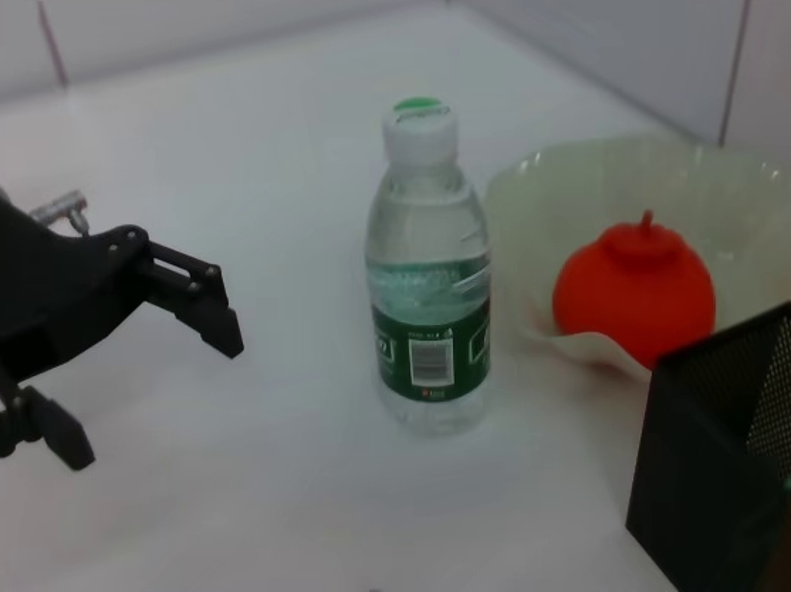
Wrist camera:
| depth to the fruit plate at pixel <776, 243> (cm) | 52 |
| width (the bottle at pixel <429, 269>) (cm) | 6 |
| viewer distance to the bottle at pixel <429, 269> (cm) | 38 |
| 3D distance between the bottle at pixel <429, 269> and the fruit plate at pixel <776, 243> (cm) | 25 |
